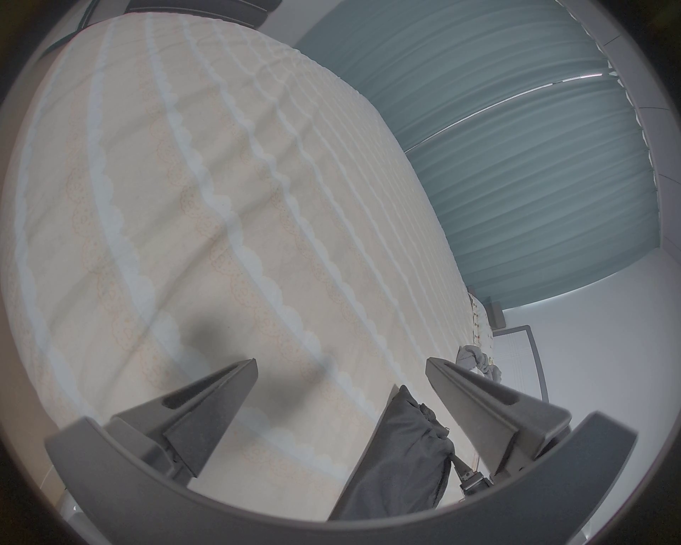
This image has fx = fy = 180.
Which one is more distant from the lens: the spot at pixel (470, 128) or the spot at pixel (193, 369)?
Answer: spot at pixel (470, 128)
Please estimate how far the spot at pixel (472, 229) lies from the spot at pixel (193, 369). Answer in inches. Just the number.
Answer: 68.6
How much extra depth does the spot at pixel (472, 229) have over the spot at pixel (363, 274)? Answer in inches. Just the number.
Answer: 41.5
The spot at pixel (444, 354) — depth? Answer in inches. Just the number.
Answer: 16.7
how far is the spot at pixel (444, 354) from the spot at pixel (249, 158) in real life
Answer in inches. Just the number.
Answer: 22.2
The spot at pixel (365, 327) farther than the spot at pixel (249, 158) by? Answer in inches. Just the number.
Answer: 2.4
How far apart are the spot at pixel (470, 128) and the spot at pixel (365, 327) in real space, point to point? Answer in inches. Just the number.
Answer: 63.6
